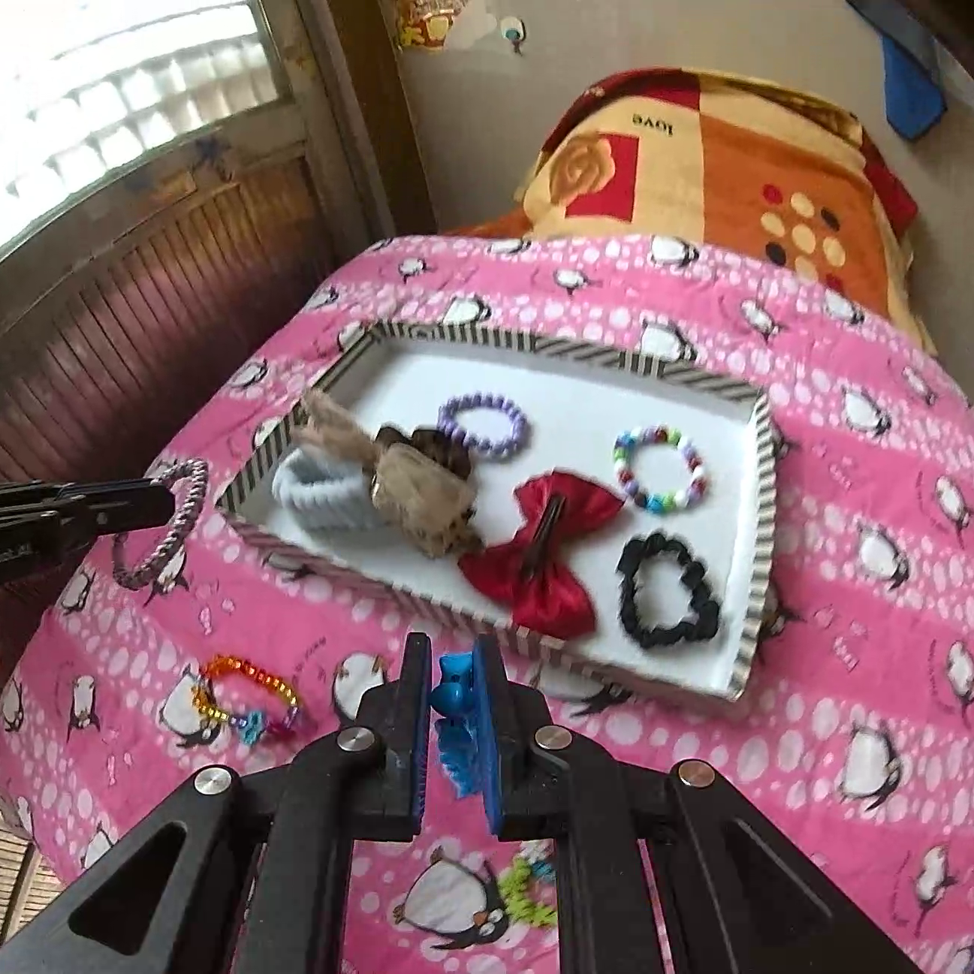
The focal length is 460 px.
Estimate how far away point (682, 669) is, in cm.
20.8
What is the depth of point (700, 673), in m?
0.204
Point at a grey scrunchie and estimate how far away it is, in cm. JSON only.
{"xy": [326, 494], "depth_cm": 26.2}
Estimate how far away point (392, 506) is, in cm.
24.2
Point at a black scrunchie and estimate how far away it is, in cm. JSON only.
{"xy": [701, 629], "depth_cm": 20.5}
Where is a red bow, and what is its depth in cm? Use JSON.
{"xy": [559, 504], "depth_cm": 25.8}
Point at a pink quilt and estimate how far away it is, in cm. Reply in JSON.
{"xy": [113, 694], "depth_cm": 26.1}
